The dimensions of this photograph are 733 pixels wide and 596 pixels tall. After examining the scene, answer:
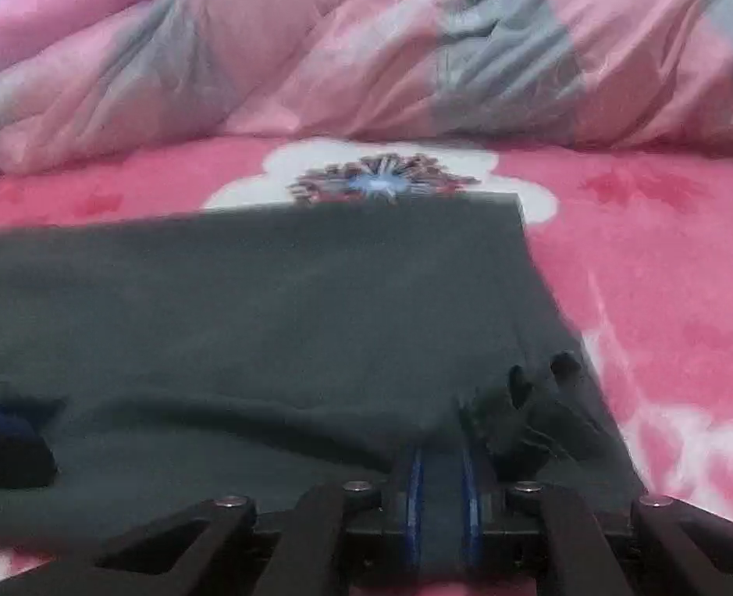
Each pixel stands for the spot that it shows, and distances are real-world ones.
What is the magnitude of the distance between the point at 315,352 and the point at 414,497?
0.10 m

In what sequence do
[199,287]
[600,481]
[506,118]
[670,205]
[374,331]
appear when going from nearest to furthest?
[600,481] → [374,331] → [199,287] → [670,205] → [506,118]

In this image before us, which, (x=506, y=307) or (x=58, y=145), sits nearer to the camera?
(x=506, y=307)

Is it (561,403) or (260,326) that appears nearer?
(561,403)

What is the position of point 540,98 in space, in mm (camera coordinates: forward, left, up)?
(450, -140, 167)

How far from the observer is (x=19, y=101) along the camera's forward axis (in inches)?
20.74

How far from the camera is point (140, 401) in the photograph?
0.16 meters

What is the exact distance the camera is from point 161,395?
0.529ft

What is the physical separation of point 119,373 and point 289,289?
0.08 meters

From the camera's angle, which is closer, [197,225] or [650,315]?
[650,315]

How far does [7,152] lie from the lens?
53.1 centimetres

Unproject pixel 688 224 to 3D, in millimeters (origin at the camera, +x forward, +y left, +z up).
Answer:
(327, -202, 49)

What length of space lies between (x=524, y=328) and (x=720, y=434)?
0.08 meters

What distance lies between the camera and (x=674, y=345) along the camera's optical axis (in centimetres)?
19.9

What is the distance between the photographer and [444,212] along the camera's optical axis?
286 millimetres

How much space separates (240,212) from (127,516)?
196 mm

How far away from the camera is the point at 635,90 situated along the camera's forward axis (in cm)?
44.1

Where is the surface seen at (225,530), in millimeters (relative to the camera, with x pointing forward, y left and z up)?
(80, 22, -34)

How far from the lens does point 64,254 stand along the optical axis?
0.28 m

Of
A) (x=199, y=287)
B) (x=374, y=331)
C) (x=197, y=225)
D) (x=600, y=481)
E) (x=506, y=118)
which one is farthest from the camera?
(x=506, y=118)

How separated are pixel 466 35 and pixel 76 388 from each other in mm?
417

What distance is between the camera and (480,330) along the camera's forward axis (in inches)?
7.82

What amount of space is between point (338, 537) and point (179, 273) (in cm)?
19.5
